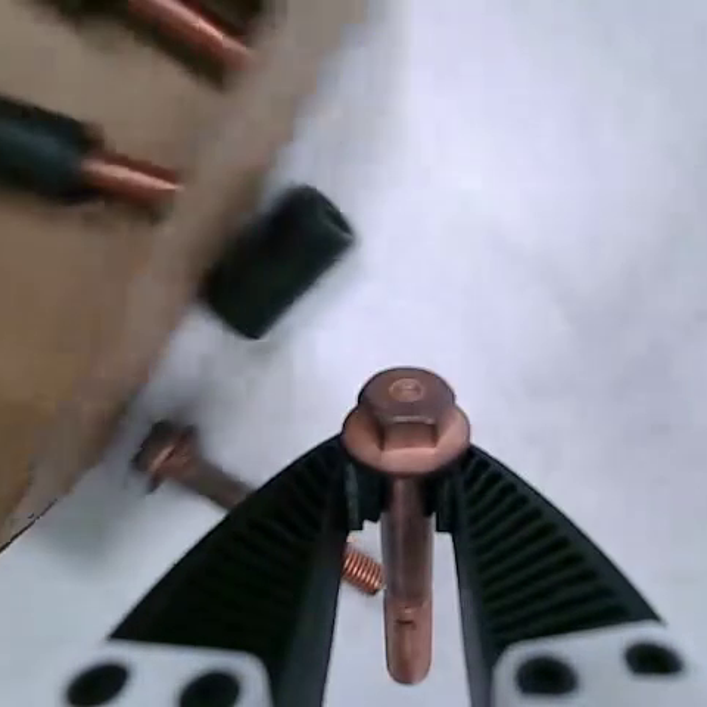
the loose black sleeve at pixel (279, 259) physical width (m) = 0.02
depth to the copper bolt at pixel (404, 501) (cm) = 12
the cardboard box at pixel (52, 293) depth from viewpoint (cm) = 17
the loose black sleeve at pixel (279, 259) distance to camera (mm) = 154
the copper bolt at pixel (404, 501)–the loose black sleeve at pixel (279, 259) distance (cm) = 7
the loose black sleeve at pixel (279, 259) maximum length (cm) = 4
